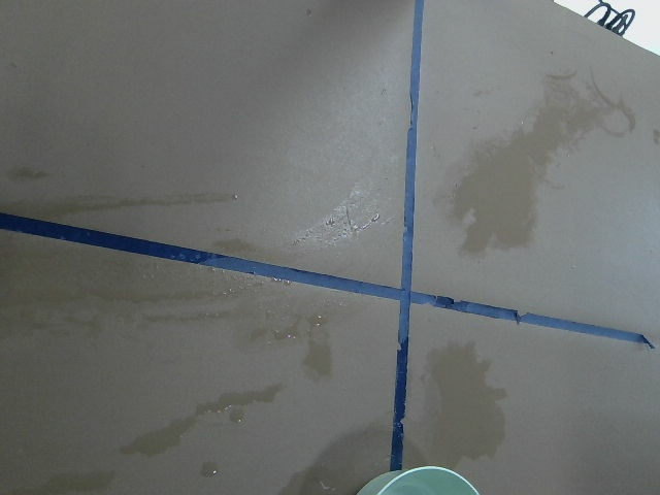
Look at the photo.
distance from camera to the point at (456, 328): 0.427 meters
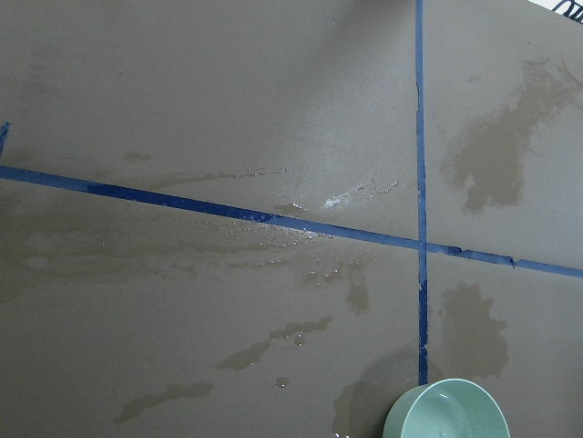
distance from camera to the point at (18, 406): 0.294 meters
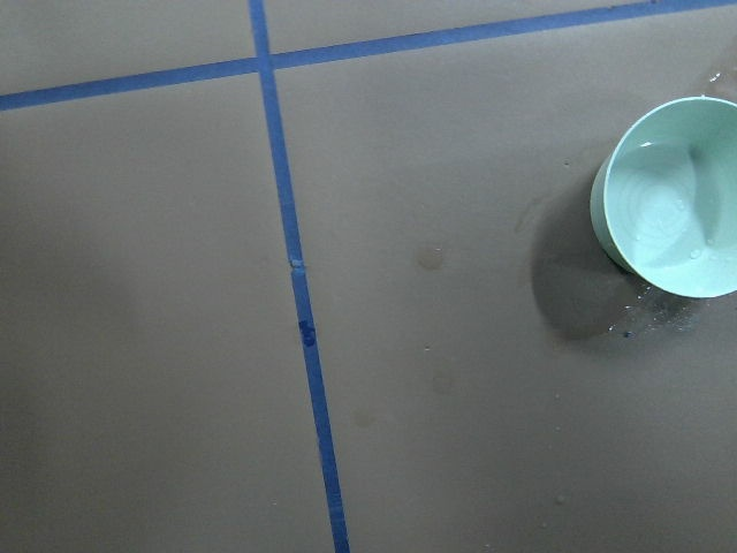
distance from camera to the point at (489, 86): 0.355 meters
